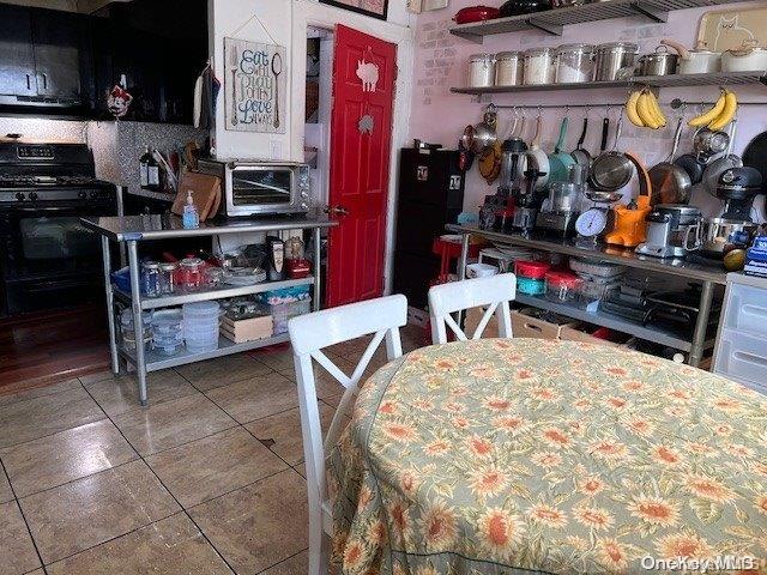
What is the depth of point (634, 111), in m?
2.92
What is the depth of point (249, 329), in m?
3.32
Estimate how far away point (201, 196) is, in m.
3.14
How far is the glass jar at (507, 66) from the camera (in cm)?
353.5
